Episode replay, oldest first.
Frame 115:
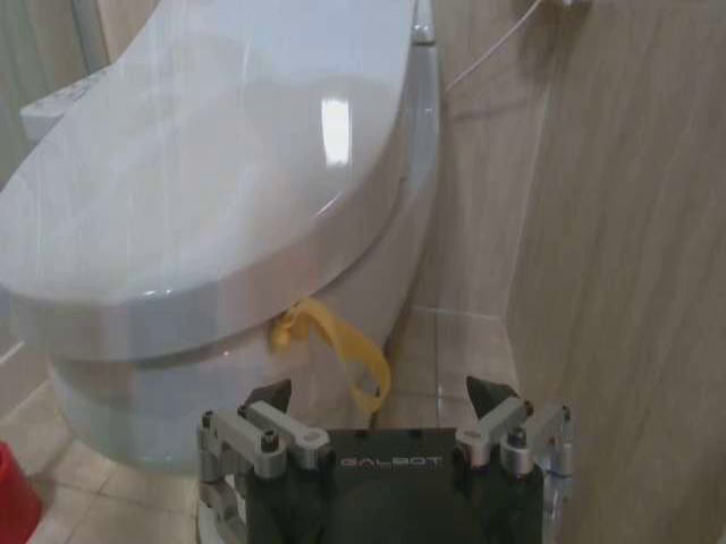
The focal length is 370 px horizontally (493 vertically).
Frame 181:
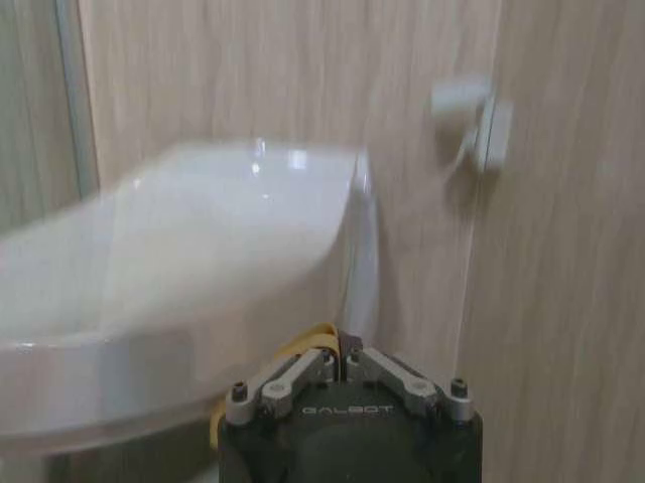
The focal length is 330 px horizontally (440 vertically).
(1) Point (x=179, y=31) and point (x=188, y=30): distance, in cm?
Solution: About 2.2 cm
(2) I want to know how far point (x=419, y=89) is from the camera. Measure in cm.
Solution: About 68.9 cm
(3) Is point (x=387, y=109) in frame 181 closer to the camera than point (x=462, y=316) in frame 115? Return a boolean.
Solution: True
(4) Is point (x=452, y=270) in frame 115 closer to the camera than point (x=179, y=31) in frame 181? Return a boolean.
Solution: False
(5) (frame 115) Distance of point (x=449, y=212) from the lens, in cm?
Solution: About 84.3 cm
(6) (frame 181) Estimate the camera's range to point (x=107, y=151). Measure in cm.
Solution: About 80.7 cm
